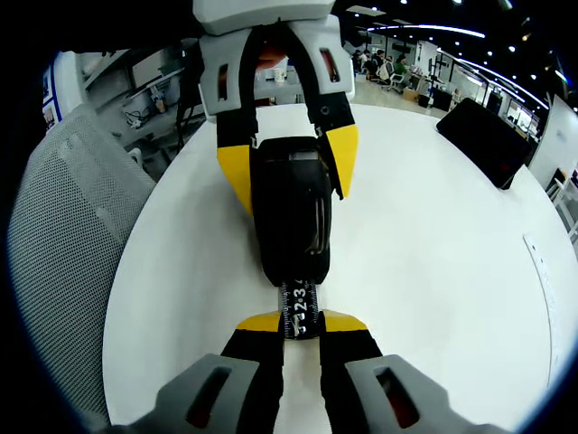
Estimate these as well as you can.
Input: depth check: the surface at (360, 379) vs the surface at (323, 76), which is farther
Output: The surface at (323, 76)
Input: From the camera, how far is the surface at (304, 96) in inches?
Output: 3.9 inches
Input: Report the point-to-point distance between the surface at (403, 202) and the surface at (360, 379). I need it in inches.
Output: 7.3 inches
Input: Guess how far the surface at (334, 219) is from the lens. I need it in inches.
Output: 6.9 inches
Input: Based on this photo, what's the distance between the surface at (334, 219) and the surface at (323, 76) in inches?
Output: 4.8 inches
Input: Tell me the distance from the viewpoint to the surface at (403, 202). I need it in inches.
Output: 7.3 inches
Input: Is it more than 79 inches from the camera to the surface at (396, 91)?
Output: Yes
